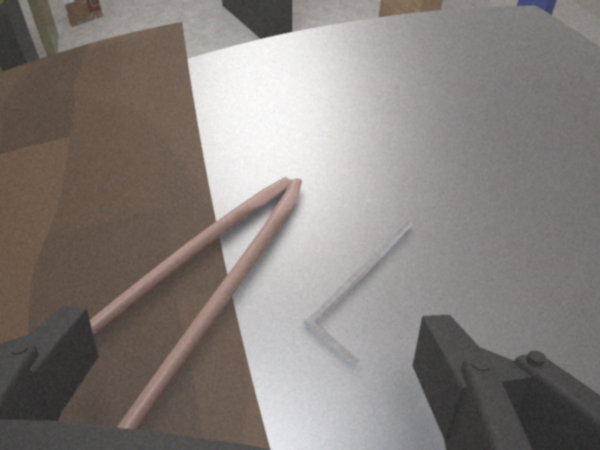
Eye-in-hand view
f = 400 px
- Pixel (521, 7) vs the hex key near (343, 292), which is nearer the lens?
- the hex key near (343, 292)
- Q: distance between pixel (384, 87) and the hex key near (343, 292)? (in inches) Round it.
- 5 inches
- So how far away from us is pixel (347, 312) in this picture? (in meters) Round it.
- 0.13 meters
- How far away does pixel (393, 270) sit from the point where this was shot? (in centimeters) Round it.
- 14 centimeters
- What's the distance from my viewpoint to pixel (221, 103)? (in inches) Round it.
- 8 inches
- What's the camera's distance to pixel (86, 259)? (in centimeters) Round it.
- 14 centimeters
